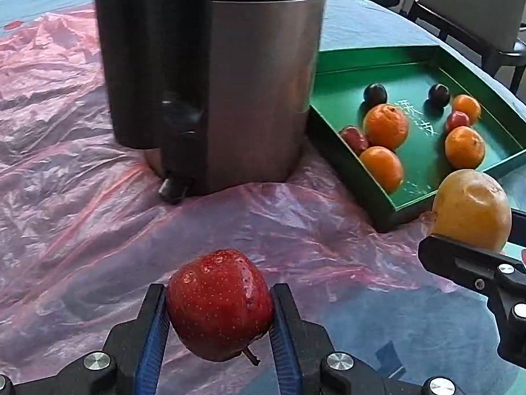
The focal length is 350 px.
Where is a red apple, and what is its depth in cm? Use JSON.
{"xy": [218, 299], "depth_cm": 9.8}
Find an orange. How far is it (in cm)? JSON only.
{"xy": [470, 203], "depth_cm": 12.7}
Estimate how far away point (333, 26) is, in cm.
48.9
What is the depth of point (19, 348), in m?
0.19
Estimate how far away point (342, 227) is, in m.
0.25
